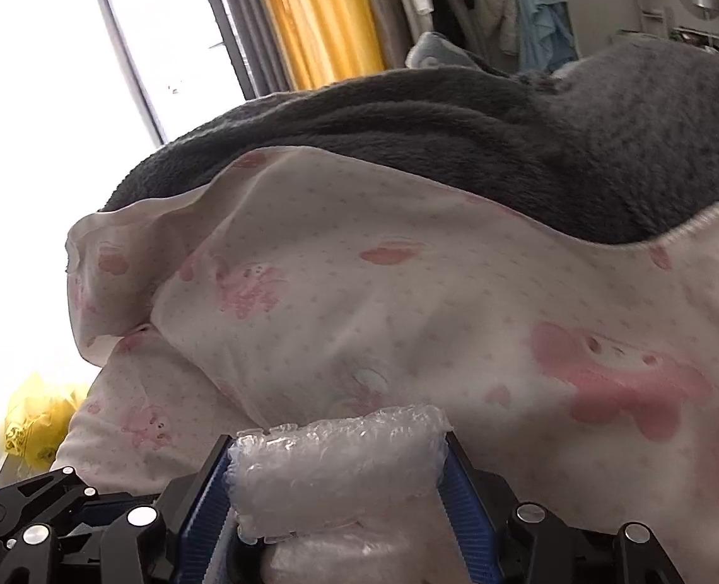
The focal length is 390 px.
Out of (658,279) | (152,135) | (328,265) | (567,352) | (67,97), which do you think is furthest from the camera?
(152,135)

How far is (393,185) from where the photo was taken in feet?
0.694

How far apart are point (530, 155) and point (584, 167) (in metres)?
0.033

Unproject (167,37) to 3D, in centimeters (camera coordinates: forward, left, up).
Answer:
(177.0, 111.2, 159.7)

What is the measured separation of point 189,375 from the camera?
0.922ft

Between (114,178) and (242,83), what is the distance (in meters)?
0.870

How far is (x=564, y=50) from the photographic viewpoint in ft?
4.436

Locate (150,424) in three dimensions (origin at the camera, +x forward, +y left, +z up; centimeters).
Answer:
(23.6, 15.0, -9.2)

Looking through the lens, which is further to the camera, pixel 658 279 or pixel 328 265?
pixel 328 265

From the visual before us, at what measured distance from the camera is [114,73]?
1.609 metres

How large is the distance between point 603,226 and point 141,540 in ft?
0.705

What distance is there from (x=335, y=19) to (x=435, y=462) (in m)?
1.908

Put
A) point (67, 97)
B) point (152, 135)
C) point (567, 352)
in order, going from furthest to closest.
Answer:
point (152, 135), point (67, 97), point (567, 352)

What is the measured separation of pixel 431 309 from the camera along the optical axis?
14.8 centimetres

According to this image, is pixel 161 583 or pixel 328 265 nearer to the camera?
pixel 161 583

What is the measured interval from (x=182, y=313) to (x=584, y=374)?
249 millimetres

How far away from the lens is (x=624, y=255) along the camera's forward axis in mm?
152

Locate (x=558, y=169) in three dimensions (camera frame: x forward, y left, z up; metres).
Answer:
(0.182, -0.107, 0.068)

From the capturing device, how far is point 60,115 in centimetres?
119.9

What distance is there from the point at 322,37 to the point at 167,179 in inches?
63.89

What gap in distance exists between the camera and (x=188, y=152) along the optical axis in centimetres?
27.4

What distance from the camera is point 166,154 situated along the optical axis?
0.906 ft

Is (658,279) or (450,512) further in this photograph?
(658,279)
